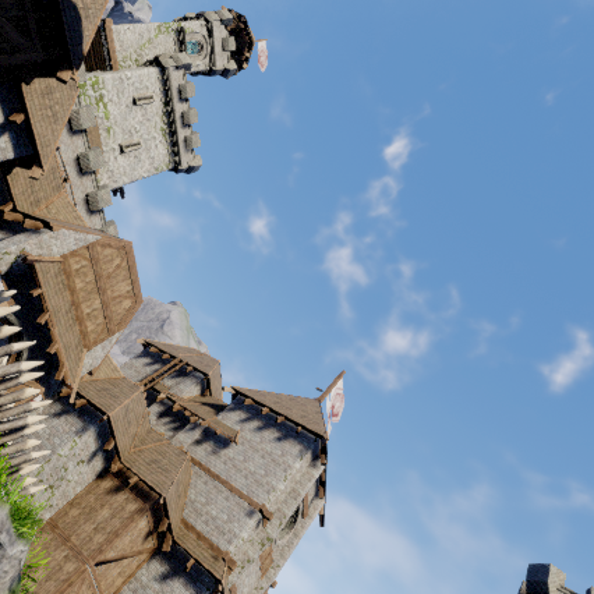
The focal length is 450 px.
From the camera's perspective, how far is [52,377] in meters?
16.7

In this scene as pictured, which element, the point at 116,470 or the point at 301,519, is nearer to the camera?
the point at 116,470

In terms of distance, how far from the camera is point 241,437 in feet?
88.1

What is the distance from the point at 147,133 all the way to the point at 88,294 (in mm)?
28448

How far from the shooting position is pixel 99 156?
30258 millimetres

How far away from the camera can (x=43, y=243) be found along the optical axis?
48.0ft

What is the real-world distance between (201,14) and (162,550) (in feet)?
167

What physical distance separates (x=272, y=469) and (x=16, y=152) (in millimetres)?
19942

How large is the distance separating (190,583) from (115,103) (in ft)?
116

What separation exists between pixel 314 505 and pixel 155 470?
37.0ft

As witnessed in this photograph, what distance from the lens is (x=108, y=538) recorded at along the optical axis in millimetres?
18332

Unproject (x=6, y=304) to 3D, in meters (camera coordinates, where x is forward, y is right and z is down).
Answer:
(13.22, -9.26, 0.25)

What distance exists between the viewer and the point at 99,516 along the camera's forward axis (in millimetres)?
19104

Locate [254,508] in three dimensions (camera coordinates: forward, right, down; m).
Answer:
(23.25, -2.27, 10.37)

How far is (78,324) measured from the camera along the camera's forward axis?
16997 millimetres

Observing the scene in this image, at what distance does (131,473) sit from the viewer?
2090 cm

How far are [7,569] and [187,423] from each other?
63.3 feet

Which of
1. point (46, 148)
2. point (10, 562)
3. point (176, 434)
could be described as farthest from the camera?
point (176, 434)

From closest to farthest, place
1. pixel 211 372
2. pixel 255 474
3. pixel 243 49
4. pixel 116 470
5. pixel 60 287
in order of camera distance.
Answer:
pixel 60 287 < pixel 116 470 < pixel 255 474 < pixel 211 372 < pixel 243 49

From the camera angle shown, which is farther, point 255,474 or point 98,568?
point 255,474

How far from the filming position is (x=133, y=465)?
21.0m

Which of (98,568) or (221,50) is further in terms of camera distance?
(221,50)

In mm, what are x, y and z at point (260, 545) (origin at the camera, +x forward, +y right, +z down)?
(22895, -1955, 11921)
